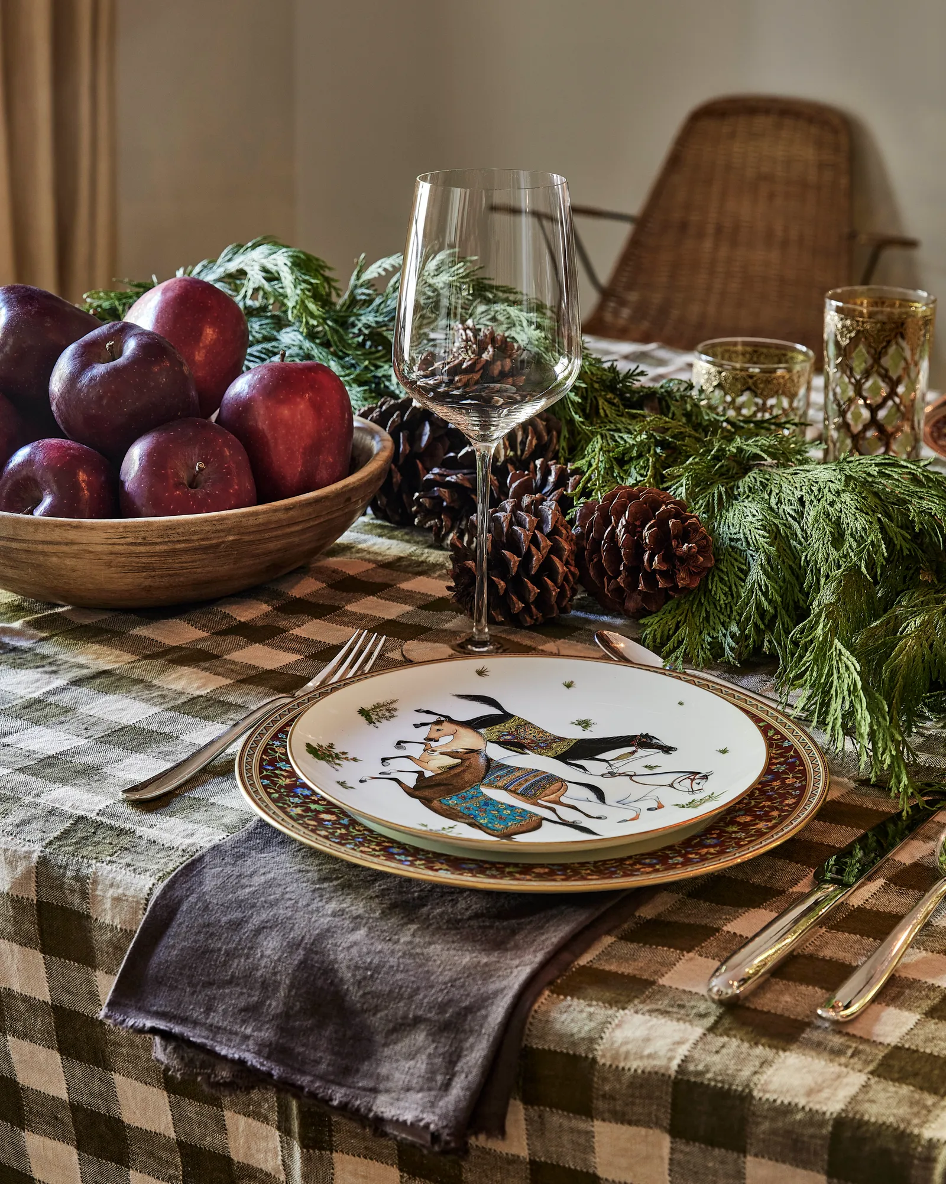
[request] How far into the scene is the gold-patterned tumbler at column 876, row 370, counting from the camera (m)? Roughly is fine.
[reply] I'd estimate 1.30 m.
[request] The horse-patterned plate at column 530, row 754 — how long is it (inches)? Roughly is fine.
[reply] Looks like 9 in.
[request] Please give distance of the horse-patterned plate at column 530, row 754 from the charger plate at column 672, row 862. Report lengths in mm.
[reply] Around 122 mm, point to point.
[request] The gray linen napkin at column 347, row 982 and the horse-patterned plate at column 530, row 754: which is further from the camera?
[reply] The horse-patterned plate is more distant.
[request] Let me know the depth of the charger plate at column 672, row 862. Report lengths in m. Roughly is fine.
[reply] The depth is 0.82 m.
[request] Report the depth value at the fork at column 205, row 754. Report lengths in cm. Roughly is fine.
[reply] It's 94 cm away.
